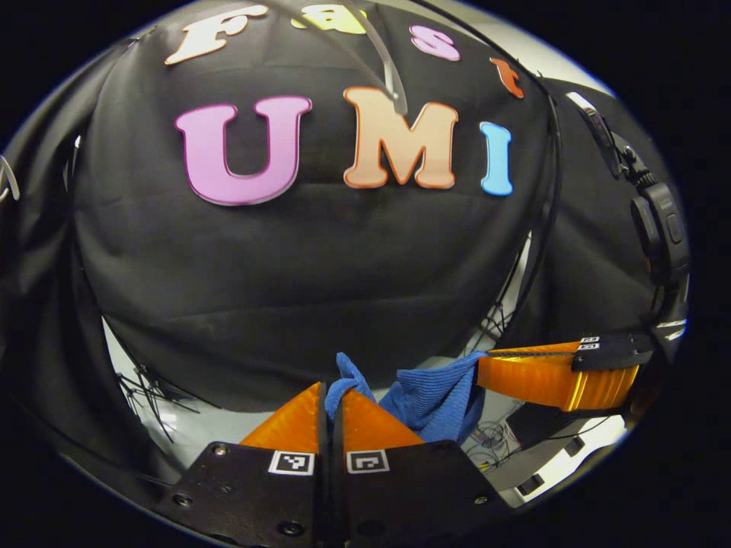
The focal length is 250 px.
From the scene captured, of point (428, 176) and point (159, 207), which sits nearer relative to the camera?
point (159, 207)

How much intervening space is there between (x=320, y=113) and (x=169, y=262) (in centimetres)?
50.5

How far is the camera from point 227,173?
1.314 feet

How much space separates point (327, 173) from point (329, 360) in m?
0.613

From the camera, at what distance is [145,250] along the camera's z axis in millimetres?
384

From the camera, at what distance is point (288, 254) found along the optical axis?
21.09 inches

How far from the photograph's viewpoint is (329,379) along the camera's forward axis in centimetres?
77.2

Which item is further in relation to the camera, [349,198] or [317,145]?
[349,198]

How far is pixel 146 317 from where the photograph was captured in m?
0.438

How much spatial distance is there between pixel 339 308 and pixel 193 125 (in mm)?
623

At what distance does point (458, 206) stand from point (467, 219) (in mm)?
50

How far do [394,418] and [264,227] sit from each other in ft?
1.622

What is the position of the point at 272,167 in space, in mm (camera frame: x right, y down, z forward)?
(-183, -254, 432)

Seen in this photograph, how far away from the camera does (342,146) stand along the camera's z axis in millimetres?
459

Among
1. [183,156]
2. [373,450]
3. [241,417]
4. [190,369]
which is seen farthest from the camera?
[241,417]

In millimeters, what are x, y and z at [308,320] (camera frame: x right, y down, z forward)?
(-151, 144, 632)

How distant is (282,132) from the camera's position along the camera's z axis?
0.399 m

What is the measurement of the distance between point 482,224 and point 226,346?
0.825m

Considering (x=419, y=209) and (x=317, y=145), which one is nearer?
(x=317, y=145)

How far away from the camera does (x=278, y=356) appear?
0.662 metres

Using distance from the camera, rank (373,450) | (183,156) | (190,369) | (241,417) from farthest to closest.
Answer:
(241,417) > (190,369) > (183,156) > (373,450)

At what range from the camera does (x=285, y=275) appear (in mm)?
554

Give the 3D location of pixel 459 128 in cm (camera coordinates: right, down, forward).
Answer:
(27.6, -44.6, 51.9)
